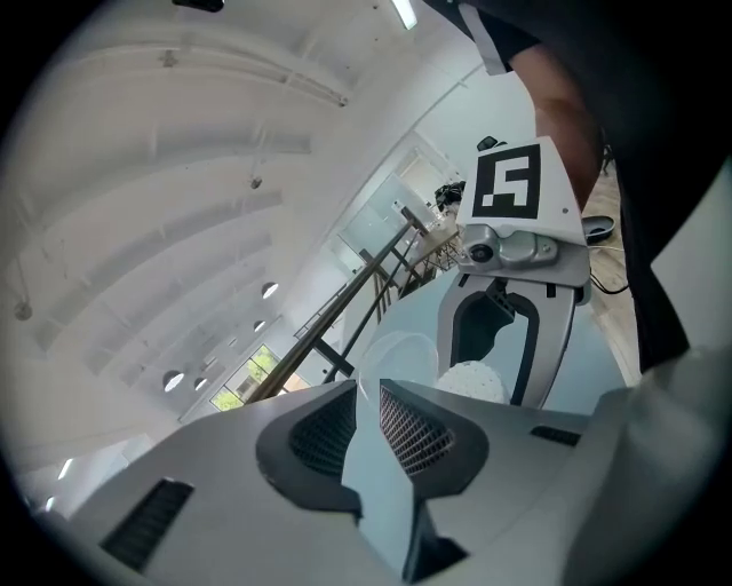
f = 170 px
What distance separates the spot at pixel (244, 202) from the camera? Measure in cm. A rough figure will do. Close to 294 cm.
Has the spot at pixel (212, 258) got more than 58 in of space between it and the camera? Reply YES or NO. YES
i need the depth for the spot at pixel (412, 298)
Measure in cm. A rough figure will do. It's roughly 97 cm from the lens.
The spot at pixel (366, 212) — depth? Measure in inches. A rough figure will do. Roughly 202 in.
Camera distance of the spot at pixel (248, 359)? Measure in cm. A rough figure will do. About 546 cm from the camera.
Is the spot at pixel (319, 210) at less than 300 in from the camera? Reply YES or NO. YES
